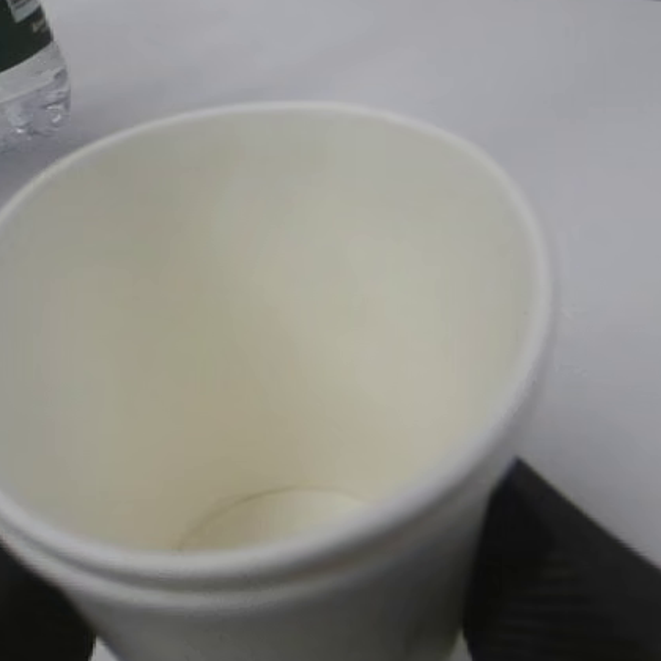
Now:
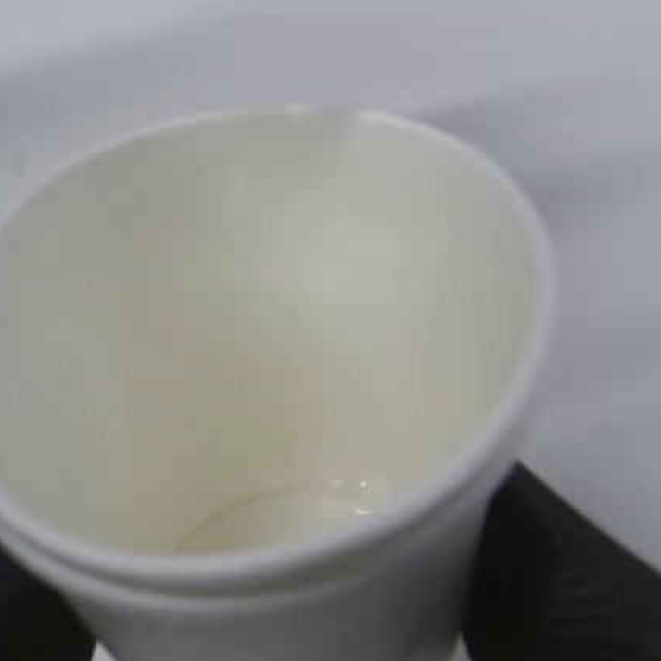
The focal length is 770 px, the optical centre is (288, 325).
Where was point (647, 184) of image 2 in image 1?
[239, 91]
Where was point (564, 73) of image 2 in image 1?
[174, 44]
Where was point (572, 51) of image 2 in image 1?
[179, 31]
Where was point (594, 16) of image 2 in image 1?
[194, 8]
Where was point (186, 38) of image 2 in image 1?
out of view
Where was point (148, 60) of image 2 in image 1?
out of view
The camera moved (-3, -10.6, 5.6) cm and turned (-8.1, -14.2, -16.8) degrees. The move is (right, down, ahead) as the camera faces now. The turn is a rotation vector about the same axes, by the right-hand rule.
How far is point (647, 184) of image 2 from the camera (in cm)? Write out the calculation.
In image 1: (239, 91)
Lens distortion: small
With the camera's turn undone = (239, 91) rotated by (8.1, 14.2, 16.8) degrees = (525, -17)
Shift in y = -17 − 184 = -201 px
Pixels from centre = -17 − 325 = -342 px
Depth = (focal length × move down − pixels from centre × move ahead) ÷ shift = (770 × (-10.6) − (-342) × 5.6) ÷ (-201) = (-8162 − (-1915.2)) ÷ (-201) = -6246.8 ÷ (-201) = 31.1 cm
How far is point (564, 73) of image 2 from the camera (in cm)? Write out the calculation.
In image 1: (174, 44)
Lens distortion: small
With the camera's turn undone = (174, 44) rotated by (8.1, 14.2, 16.8) degrees = (472, -83)
Shift in y = -83 − 73 = -156 px
Pixels from centre = -83 − 325 = -408 px
Depth = (focal length × move down − pixels from centre × move ahead) ÷ shift = (770 × (-10.6) − (-408) × 5.6) ÷ (-156) = (-8162 − (-2284.8)) ÷ (-156) = -5877.2 ÷ (-156) = 37.7 cm
